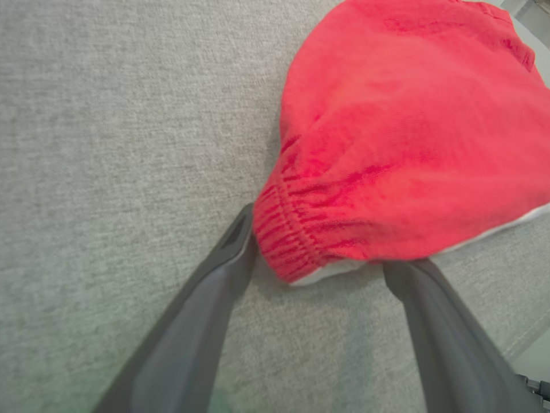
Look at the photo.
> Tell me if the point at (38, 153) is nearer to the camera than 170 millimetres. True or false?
True.
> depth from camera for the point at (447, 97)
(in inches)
4.4
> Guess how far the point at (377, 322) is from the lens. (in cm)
10.6
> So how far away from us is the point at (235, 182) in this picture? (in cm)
10.6
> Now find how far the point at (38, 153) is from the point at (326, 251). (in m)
0.092
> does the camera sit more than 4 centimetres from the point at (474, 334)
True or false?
True.
